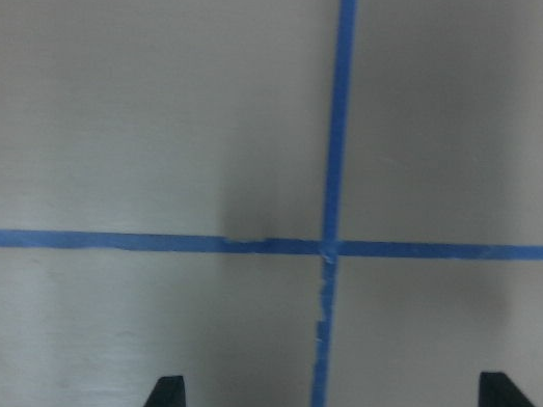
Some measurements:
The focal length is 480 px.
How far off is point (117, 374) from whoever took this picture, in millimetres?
290mm.
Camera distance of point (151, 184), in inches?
11in.
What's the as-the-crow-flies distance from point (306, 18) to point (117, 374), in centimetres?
24cm.
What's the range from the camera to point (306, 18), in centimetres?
28cm.
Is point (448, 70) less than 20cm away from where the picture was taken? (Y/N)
N.
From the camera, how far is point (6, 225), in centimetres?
28cm.
